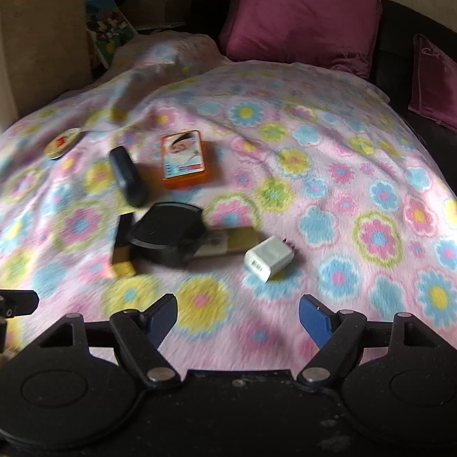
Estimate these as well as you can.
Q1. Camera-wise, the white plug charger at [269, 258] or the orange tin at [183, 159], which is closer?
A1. the white plug charger

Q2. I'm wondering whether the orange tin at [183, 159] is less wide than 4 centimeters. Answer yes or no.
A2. no

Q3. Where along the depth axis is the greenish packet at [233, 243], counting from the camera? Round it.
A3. about 27 centimeters

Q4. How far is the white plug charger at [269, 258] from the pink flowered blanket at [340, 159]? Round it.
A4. about 22 centimeters

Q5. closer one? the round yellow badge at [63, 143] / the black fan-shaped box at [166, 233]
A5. the black fan-shaped box

